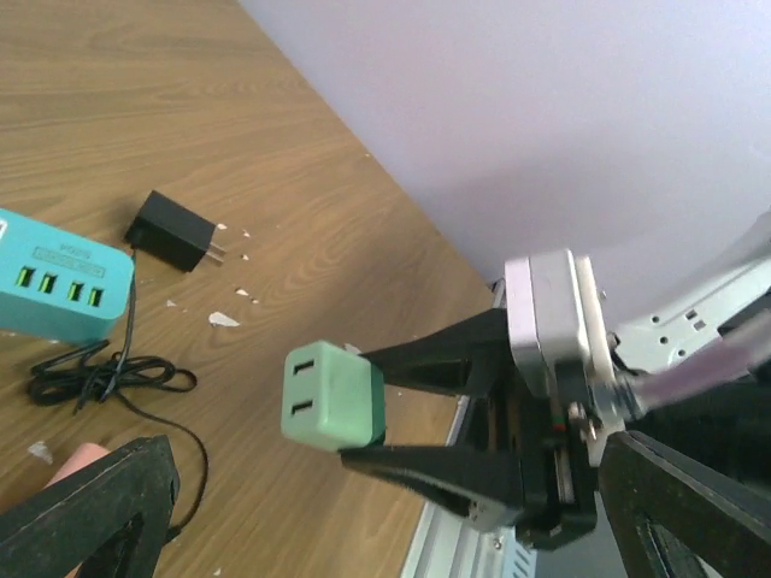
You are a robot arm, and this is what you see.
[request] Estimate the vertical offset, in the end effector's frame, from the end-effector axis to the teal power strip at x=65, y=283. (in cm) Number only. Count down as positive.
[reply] 2.6
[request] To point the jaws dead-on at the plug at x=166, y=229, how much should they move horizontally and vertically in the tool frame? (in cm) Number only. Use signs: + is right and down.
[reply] (-14.3, 2.2)
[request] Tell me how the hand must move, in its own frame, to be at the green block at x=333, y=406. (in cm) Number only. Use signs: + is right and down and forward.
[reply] (-2.2, 5.5, 8.6)
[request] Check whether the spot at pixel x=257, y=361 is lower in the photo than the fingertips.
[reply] no
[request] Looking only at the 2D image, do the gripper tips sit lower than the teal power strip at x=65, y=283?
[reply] yes
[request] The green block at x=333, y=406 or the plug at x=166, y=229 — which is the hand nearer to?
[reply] green block
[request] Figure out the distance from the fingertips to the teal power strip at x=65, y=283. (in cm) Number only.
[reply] 22.1
